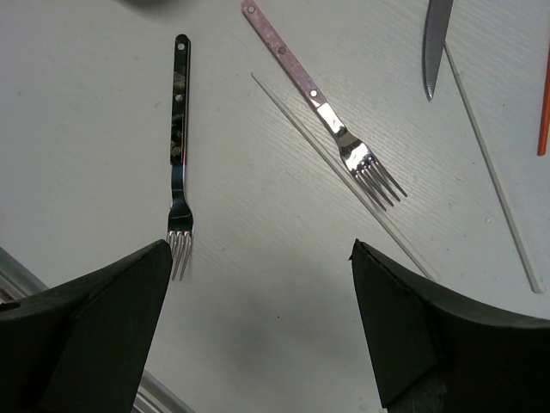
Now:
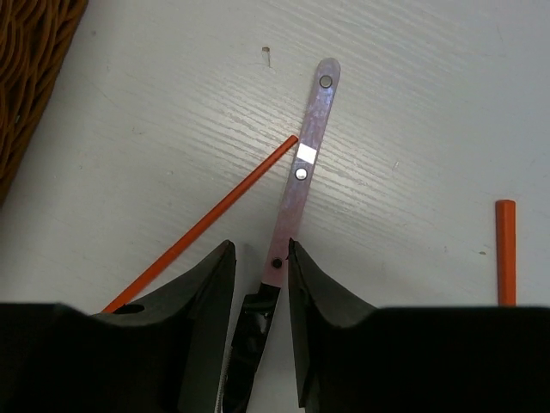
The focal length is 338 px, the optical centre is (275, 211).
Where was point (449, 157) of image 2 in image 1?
out of view
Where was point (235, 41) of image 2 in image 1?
out of view
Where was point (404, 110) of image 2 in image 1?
out of view
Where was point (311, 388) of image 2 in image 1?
on the gripper
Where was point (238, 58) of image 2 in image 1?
out of view
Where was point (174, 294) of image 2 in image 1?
on the gripper
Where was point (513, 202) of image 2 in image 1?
out of view
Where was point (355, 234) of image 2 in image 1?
out of view
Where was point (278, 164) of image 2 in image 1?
out of view
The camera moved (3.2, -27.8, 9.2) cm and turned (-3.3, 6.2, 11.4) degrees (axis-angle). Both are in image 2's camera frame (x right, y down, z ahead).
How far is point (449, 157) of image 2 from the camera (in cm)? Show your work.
Match in image 1: out of view, so can't triangulate
Depth: about 17.1 cm
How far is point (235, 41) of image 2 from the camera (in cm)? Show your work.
Match in image 1: out of view, so can't triangulate
Depth: about 16.9 cm
